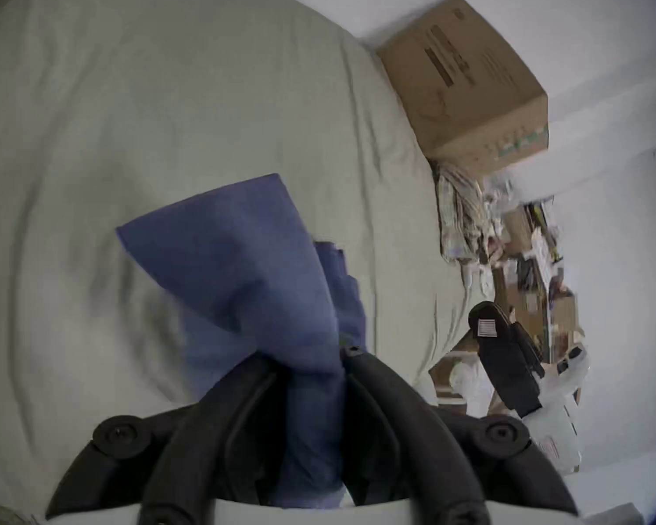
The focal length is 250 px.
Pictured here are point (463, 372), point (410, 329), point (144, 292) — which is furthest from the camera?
point (463, 372)

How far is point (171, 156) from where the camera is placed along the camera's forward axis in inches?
9.00

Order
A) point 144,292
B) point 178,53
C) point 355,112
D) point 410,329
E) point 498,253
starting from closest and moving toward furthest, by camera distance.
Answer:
point 144,292
point 178,53
point 410,329
point 355,112
point 498,253

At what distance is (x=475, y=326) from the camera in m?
0.22

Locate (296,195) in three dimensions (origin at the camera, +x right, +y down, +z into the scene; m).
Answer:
(-0.044, -0.094, 0.341)

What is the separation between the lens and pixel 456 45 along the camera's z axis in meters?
0.60

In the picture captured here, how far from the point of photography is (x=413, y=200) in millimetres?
602

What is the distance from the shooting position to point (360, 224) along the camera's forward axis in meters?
0.42

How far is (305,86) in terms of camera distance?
16.59 inches

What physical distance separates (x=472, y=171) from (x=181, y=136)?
112.2 cm

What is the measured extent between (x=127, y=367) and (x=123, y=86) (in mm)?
328

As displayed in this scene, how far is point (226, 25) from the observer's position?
314 mm

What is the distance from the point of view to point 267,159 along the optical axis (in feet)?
1.05

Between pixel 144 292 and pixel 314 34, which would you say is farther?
pixel 314 34

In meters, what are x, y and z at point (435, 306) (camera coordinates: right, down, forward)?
(0.253, 0.108, 0.554)

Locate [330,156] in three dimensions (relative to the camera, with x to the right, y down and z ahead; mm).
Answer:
(6, -187, 414)

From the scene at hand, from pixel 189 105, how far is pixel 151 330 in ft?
0.92

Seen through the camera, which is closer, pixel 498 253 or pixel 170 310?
pixel 170 310

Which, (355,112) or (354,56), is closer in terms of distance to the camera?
(355,112)

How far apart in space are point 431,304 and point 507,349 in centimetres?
35.9

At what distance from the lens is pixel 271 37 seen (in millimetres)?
393

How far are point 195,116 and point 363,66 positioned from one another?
2.310 ft

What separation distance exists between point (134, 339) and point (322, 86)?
57.0cm
